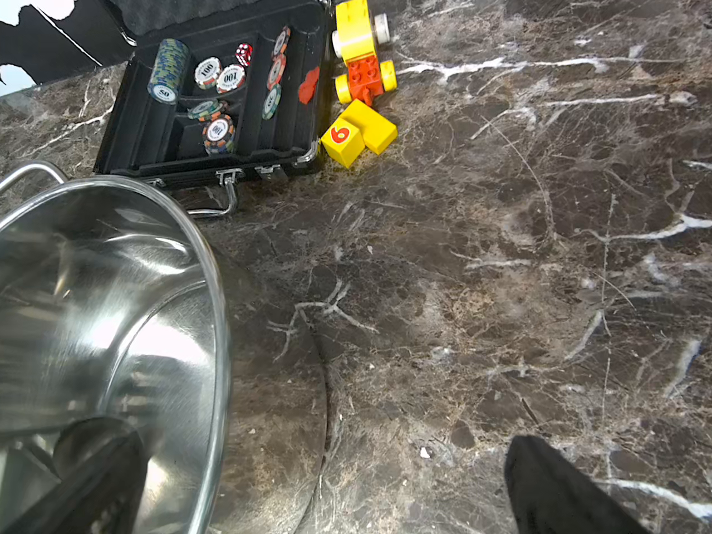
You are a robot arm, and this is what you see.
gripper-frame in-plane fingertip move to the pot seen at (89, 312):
20.6 cm left, 11.7 cm down.
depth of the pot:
33.2 cm.
